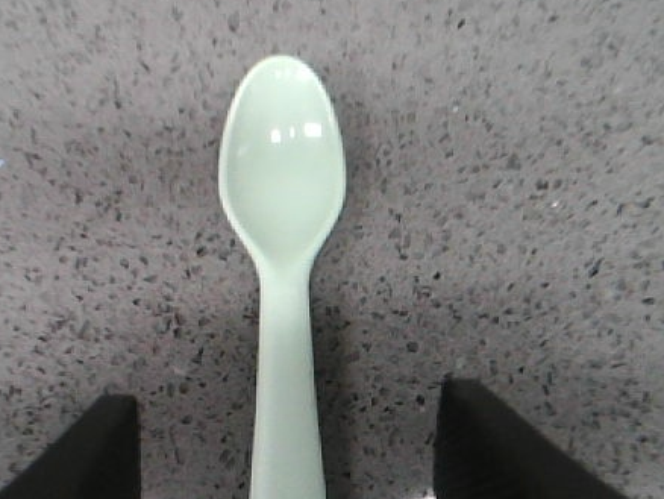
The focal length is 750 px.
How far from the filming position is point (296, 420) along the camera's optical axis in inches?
7.57

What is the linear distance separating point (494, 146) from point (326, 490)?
10.7 centimetres

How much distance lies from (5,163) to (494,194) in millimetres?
138

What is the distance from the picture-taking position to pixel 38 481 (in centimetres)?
8.6

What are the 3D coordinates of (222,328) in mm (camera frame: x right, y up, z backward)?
(-30, -21, -203)

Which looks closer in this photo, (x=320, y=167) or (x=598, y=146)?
(x=320, y=167)

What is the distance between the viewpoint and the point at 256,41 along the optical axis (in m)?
0.22

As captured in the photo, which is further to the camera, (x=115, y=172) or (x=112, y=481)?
(x=115, y=172)

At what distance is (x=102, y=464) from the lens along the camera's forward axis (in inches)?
3.69

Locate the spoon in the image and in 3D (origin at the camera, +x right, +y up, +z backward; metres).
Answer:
(282,175), at (-0.013, 0.020, -0.199)

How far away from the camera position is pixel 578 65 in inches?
8.89

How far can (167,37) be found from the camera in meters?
0.21

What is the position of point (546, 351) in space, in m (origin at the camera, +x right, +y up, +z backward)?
(0.058, -0.028, -0.211)

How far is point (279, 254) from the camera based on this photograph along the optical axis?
194 millimetres

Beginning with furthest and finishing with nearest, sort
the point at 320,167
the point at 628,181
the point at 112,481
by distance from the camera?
1. the point at 628,181
2. the point at 320,167
3. the point at 112,481

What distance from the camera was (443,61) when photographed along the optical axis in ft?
0.73

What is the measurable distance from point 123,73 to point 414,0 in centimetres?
8.7
